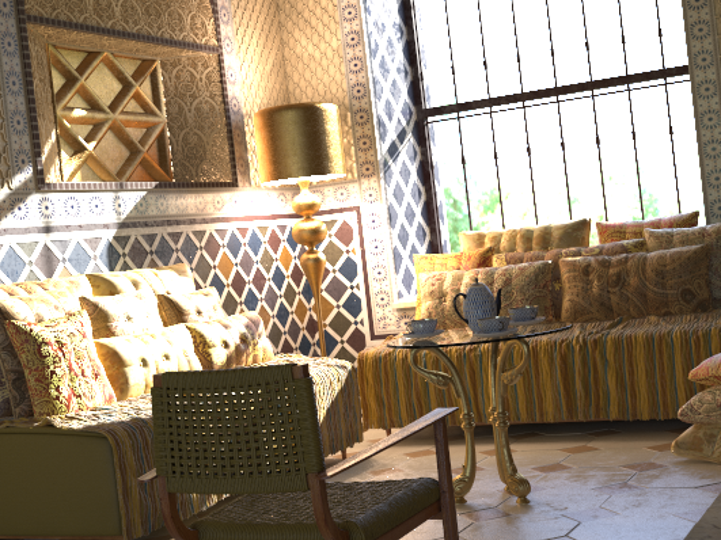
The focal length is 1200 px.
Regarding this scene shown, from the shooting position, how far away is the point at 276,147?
32.7ft

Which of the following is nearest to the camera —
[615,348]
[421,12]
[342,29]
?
[615,348]

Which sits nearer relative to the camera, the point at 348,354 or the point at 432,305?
the point at 432,305

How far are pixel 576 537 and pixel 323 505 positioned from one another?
2465 millimetres

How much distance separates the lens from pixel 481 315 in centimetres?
699

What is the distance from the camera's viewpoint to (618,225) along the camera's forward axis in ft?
32.0

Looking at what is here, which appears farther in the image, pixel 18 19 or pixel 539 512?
pixel 18 19

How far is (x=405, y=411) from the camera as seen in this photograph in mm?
9374

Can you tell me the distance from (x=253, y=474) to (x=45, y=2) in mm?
5358

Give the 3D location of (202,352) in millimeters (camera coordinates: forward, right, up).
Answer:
(8340, -1091, -569)

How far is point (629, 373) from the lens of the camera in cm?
856

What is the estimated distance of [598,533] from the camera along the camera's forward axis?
6001 mm

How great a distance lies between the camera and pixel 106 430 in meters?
6.55

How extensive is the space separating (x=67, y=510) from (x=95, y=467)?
0.33 meters

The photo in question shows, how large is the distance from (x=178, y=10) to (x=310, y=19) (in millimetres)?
1668

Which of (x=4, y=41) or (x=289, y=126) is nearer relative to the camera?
(x=4, y=41)

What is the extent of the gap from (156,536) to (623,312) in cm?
397

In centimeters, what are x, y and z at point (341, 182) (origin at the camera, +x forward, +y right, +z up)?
(1100, -17, 80)

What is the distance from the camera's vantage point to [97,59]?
9.15 meters

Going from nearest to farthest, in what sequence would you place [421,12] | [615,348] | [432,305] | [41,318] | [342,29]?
[41,318]
[615,348]
[432,305]
[342,29]
[421,12]

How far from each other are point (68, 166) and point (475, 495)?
388 cm

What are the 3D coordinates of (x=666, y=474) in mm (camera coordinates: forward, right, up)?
(7198, 1830, -1224)

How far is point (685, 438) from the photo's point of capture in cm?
748
